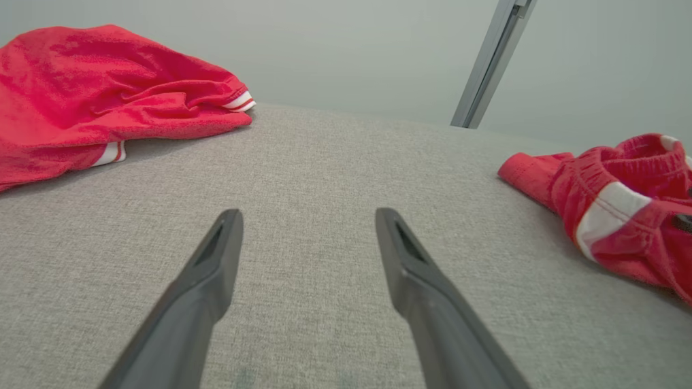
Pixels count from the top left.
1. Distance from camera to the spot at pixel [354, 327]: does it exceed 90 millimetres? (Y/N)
Y.
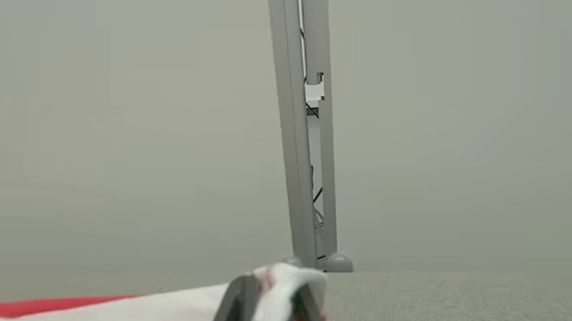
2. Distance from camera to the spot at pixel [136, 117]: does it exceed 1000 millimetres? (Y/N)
N.
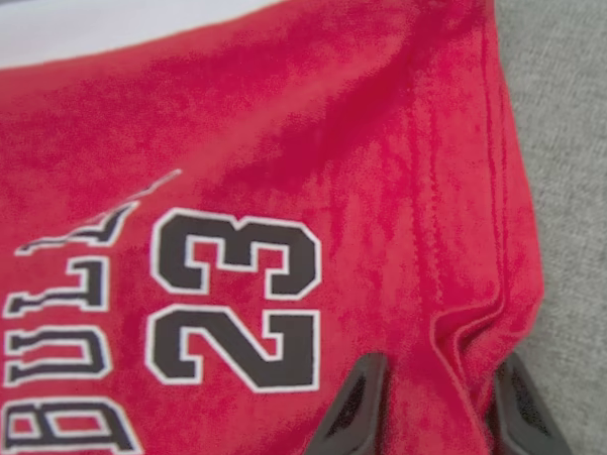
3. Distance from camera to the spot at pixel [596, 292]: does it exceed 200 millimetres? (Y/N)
N.
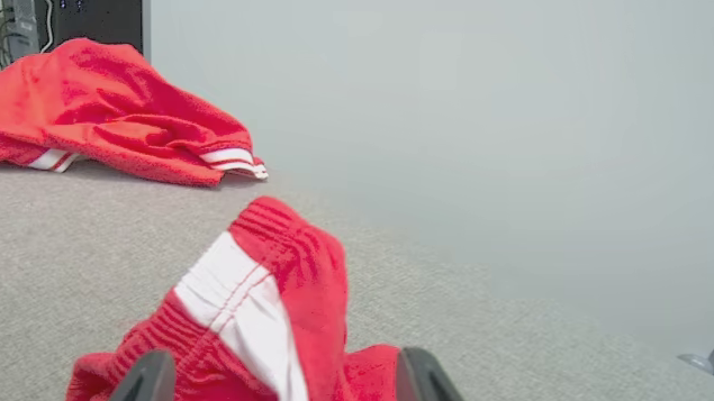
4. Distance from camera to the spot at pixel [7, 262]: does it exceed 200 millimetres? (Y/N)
Y.
